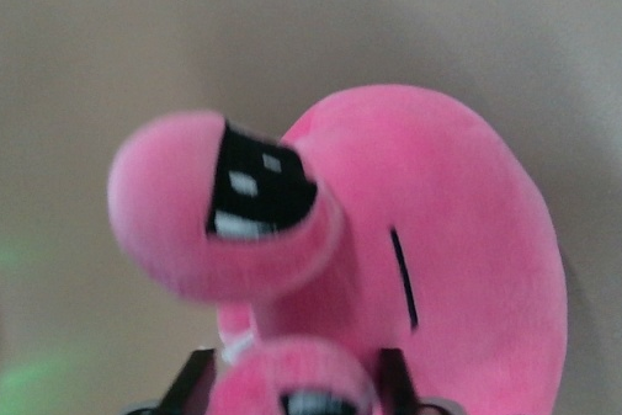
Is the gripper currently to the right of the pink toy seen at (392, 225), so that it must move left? no
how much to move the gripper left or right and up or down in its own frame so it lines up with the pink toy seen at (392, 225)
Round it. Move 1 in right and 2 in up.
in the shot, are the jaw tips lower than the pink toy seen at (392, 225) Yes.
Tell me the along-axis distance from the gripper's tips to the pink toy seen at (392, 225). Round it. 1 in ahead.
